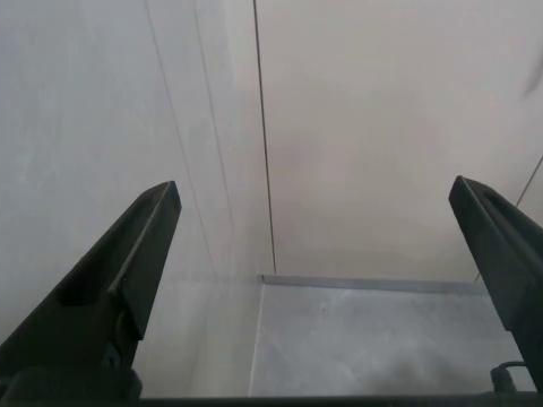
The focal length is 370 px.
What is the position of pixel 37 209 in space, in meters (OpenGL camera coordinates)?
(-0.087, -0.002, -0.141)

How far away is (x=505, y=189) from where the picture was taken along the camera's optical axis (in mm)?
536

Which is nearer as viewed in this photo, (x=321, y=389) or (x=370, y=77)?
(x=370, y=77)

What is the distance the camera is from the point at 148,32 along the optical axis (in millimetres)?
219

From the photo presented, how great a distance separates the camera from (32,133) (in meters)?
0.136

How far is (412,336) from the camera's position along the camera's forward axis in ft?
2.396

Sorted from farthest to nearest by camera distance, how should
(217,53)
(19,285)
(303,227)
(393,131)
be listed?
(303,227)
(393,131)
(217,53)
(19,285)

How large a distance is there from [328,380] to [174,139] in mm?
587

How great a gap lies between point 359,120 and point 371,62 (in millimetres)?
79

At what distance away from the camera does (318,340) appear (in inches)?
28.93

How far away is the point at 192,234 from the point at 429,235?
45.3 centimetres

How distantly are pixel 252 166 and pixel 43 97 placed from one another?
0.422 meters

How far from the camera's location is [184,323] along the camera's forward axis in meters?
0.315

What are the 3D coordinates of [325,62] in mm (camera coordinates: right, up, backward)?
(64, 166, -435)

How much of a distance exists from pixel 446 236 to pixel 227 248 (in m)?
0.389

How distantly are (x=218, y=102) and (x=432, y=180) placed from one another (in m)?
0.339

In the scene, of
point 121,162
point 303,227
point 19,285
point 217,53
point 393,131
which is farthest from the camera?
point 303,227

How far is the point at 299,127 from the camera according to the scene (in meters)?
0.502

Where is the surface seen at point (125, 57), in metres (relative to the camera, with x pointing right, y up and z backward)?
(-0.076, 0.076, -0.195)

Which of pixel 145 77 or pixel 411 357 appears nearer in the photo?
pixel 145 77

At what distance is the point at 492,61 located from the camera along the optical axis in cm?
41.1

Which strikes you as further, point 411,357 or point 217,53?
point 411,357

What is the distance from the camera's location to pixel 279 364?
2.315ft
